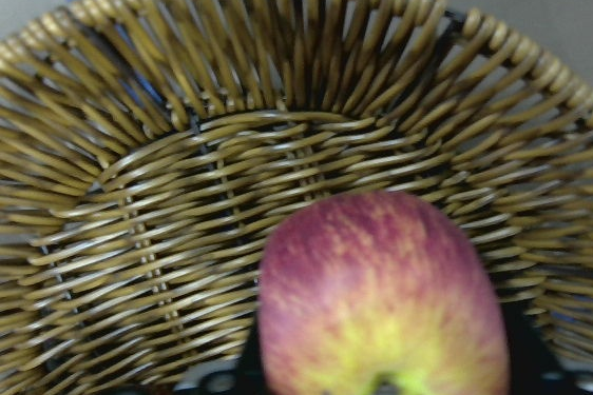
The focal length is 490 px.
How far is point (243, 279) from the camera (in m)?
0.16
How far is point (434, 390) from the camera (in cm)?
9.8
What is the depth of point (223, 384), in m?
0.11
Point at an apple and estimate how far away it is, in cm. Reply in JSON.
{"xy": [380, 308], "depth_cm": 9.6}
